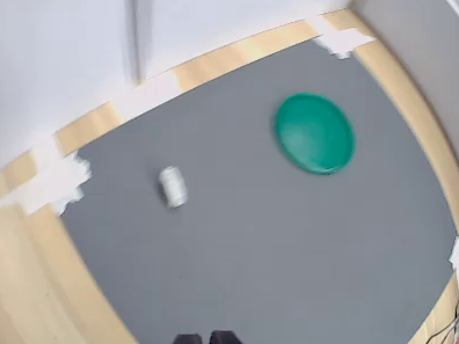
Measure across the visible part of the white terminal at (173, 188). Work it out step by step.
Actual size: about 3.2 cm
Endpoints: (166, 167), (180, 206)
Apparent size = sqrt((180 - 166)^2 + (206 - 167)^2) = 41 px
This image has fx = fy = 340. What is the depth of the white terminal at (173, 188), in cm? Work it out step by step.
Distance = focal length * actual size / apparent size = 340 * 3.2 / 41 = 26.5 cm
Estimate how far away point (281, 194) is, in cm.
27.8
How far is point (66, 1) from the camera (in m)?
0.15
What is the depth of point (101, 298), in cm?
23.0
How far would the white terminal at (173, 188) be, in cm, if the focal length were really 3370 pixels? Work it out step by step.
Distance = focal length * actual size / apparent size = 3370 * 3.2 / 41 = 263.0 cm
